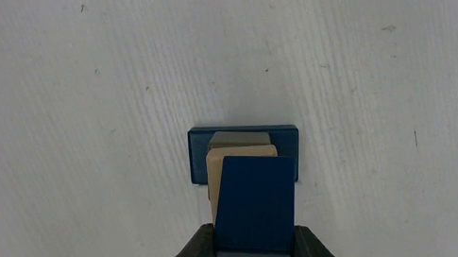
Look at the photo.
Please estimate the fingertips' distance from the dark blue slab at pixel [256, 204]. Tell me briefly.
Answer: Around 10 mm to the dark blue slab at pixel [256, 204].
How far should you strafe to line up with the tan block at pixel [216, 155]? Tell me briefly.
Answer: Something like 17 mm left.
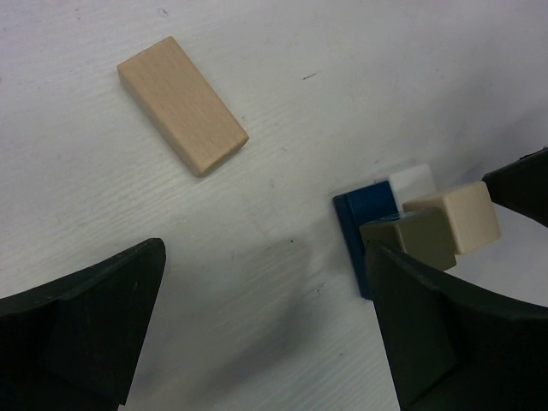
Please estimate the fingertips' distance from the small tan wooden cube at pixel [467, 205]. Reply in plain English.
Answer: Around 108 mm to the small tan wooden cube at pixel [467, 205].
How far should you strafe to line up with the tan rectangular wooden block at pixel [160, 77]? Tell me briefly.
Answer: Something like 44 mm left.
